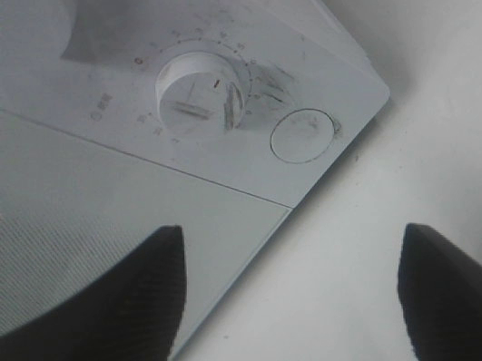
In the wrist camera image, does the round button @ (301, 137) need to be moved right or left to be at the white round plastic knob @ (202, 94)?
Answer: left
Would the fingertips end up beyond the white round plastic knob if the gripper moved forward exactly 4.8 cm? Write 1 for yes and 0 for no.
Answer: 0
